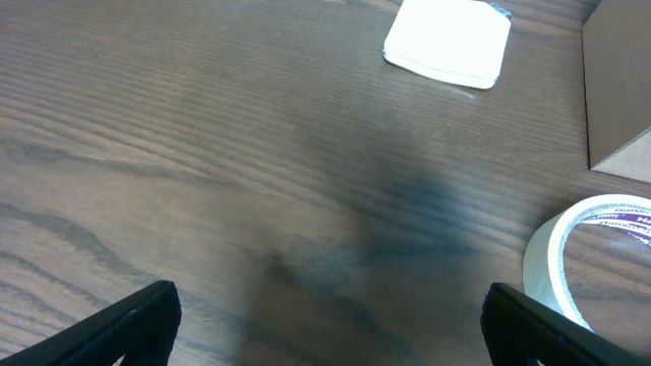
Q: For the tape roll seen at [620, 211], what's the left/right correction for the gripper in cm?
A: 15 right
Q: The tape roll seen at [620, 211]: how far in front of the fingers, along the direction the hand points in cm?
A: 8
